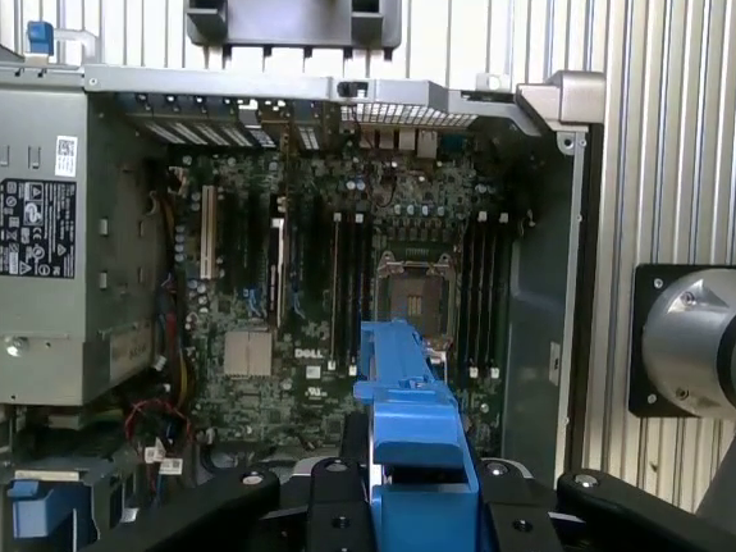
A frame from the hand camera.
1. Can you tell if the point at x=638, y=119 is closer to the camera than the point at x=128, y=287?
no
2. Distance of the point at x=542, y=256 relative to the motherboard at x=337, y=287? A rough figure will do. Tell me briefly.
I get 188 mm.
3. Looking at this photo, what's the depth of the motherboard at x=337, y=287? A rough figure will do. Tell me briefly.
The camera is 490 mm from the motherboard at x=337, y=287.
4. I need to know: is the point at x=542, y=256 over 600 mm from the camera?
no
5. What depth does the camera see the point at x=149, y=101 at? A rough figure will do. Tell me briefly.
Close to 352 mm.
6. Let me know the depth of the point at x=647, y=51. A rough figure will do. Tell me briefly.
Somewhere near 514 mm.
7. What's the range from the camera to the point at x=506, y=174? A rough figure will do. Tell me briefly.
It's 496 mm away.
